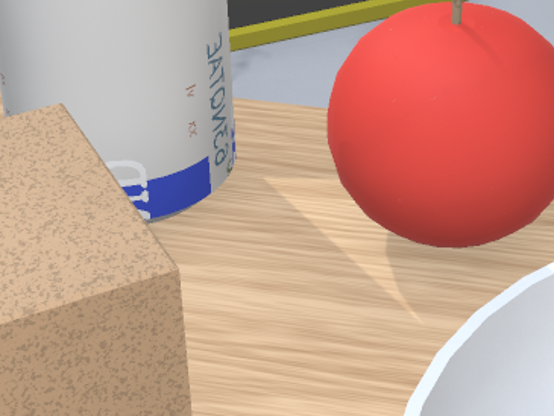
Is the camera more than 28 inches away from pixel (440, 100)? Write 1 for yes and 0 for no.
Answer:
0
Is the camera more than 30 inches away from pixel (239, 261)? Write 1 for yes and 0 for no.
Answer:
0
Is the camera more than 30 inches away from pixel (494, 47)? Write 1 for yes and 0 for no.
Answer:
0
Is the camera more than 7 inches away from pixel (167, 149)? Write 1 for yes and 0 for no.
Answer:
1
Is the camera more than 20 inches away from pixel (158, 308)? Write 1 for yes and 0 for no.
Answer:
0
